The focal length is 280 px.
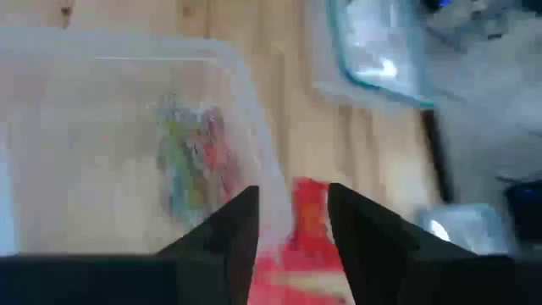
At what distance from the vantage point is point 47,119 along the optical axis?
22.5cm

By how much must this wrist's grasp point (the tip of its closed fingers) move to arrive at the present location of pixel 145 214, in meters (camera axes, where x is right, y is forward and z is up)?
(-0.121, 0.132, -0.035)

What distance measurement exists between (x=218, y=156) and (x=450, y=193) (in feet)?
1.332

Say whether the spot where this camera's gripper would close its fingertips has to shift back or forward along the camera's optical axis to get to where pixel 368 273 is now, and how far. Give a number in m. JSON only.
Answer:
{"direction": "back", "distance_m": 0.035}

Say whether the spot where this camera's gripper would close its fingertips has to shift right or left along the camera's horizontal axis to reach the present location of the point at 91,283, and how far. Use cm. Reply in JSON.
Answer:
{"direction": "left", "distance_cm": 3.3}

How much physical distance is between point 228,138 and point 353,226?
0.779 feet

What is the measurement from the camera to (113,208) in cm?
23.0

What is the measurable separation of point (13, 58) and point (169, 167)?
0.505 ft

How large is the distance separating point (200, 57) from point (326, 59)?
0.698ft

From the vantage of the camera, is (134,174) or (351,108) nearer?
(134,174)

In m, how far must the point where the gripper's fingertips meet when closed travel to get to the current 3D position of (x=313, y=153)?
0.259

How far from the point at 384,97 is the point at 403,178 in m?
0.135

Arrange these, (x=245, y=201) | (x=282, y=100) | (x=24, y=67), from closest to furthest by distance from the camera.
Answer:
1. (x=245, y=201)
2. (x=24, y=67)
3. (x=282, y=100)

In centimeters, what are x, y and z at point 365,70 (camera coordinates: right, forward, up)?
(13.9, 40.2, 12.2)

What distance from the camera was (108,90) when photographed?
25.7 cm

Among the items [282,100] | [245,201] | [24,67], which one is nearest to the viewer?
[245,201]

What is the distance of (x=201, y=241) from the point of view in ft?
0.206

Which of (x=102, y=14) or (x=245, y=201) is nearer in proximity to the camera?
(x=245, y=201)

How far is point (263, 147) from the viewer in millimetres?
326

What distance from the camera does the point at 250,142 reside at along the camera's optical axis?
0.318 metres

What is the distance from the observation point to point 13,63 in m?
0.226

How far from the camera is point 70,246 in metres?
0.208

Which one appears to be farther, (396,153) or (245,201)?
(396,153)

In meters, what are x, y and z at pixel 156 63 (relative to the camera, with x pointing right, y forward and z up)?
(-0.121, 0.289, 0.096)

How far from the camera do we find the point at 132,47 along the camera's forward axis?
0.281 metres

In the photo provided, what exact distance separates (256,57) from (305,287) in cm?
28.7

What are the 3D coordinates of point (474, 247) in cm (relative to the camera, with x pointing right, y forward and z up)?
(28.0, 37.3, -12.9)
